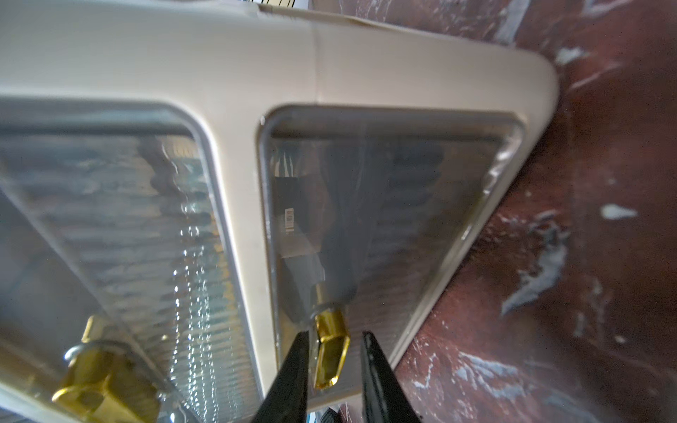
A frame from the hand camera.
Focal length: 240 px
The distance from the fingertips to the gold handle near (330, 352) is 0.3 cm.
